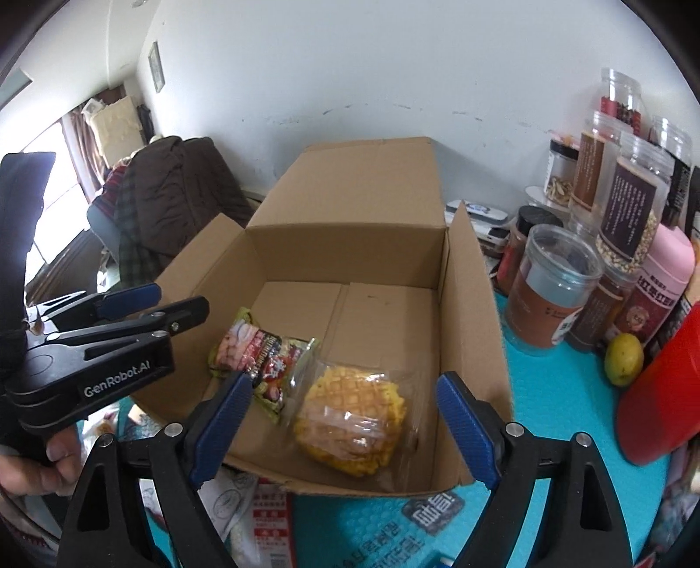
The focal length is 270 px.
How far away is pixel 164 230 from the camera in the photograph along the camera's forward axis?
58.6 centimetres

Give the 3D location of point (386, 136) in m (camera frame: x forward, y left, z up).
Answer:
(0.436, -0.078, 0.305)

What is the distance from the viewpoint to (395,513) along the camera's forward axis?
0.15 m

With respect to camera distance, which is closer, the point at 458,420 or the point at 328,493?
the point at 458,420

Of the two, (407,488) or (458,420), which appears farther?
(407,488)

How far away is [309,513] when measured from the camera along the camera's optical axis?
0.16m

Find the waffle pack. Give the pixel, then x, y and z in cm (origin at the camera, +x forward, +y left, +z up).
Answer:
[350,419], at (18.5, -0.4, -9.0)

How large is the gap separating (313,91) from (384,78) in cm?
19.7

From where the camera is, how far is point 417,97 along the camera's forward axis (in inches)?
13.46

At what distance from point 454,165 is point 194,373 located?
0.47 meters

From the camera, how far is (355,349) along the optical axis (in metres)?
0.26

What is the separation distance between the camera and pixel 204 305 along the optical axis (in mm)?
156

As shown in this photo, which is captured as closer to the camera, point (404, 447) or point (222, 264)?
point (404, 447)

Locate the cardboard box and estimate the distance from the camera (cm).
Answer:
(463,306), 16.9 cm

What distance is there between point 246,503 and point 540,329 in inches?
11.50

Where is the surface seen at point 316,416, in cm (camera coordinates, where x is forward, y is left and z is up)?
(19.0, 2.2, -9.0)

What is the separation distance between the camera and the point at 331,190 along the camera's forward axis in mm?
316

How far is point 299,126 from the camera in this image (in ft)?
1.88

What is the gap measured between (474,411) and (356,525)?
0.15m
